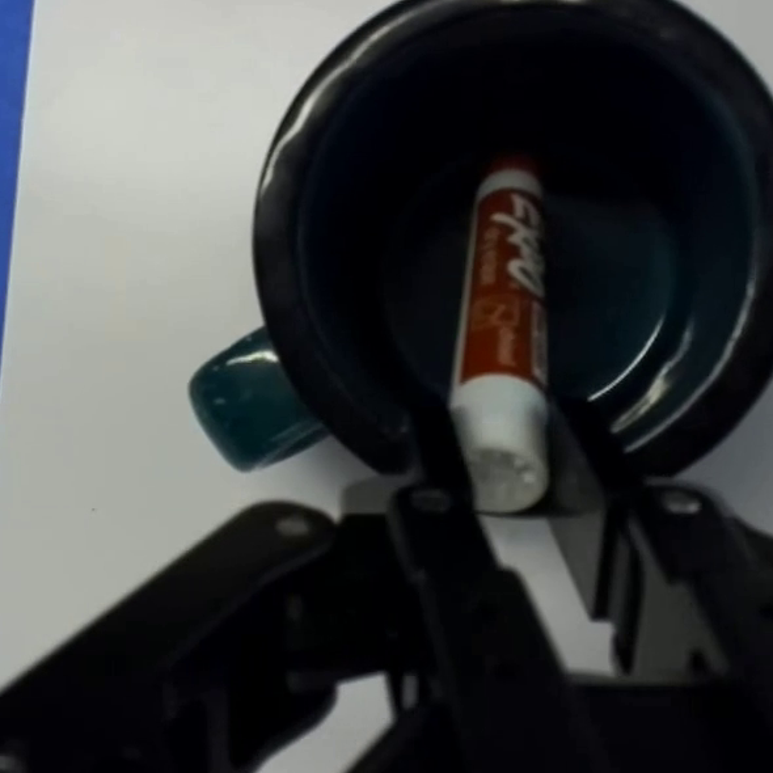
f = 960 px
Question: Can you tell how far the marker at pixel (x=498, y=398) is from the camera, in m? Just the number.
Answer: 0.17

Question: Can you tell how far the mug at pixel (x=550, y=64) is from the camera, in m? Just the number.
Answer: 0.20

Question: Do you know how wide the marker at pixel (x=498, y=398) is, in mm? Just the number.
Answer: 17

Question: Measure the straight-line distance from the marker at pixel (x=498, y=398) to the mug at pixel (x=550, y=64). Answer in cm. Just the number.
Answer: 7

